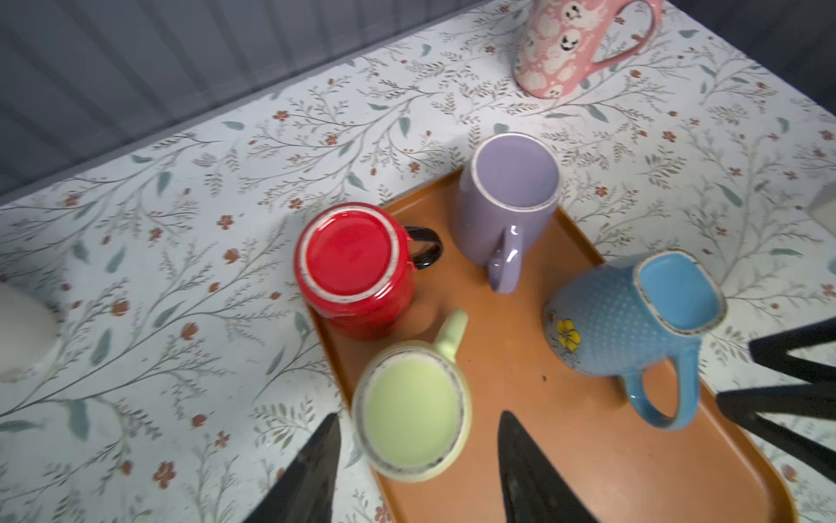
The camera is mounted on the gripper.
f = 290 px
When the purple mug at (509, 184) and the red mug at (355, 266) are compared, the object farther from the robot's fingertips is the purple mug.
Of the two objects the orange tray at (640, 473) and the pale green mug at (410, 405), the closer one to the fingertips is the pale green mug.
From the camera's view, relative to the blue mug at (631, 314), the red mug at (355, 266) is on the left.
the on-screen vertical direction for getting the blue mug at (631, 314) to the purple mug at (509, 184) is up
